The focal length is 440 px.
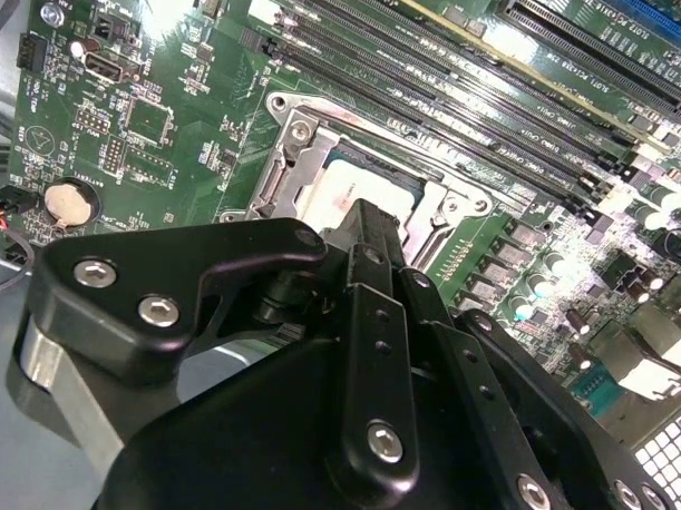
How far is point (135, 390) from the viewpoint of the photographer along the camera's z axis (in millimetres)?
70

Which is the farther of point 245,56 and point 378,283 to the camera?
point 245,56

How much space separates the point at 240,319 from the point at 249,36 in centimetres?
9.8

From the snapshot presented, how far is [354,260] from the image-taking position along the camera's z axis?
11.9 cm

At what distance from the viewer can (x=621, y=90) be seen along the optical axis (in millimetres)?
168

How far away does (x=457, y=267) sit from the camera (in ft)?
0.678

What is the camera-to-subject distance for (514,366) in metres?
0.109

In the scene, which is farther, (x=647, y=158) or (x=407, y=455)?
(x=647, y=158)

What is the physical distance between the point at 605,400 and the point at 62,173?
0.284 m

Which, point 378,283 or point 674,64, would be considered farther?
point 674,64

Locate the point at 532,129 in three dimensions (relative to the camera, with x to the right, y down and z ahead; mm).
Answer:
(77, -50, 175)

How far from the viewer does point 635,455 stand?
8.08 inches

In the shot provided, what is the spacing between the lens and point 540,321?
0.717 ft

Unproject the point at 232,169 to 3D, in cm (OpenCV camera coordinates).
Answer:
(-4.6, -3.6, 18.8)

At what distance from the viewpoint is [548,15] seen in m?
0.148

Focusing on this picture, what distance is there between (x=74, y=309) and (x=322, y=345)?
45 millimetres

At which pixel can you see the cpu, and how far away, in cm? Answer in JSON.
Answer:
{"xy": [346, 190], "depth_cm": 18.2}
